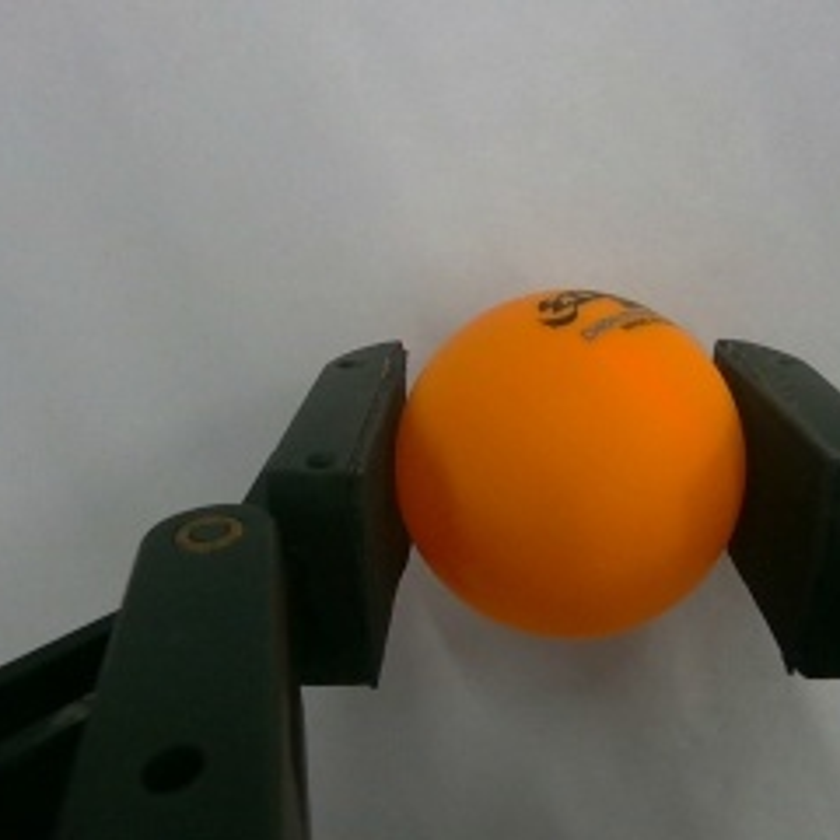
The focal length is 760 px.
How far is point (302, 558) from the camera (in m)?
0.08
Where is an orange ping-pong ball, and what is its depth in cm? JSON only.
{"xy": [568, 463], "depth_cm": 8.0}
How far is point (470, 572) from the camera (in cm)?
8.5
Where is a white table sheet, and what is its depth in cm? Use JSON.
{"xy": [113, 173], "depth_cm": 11.3}
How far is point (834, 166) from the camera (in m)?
0.11
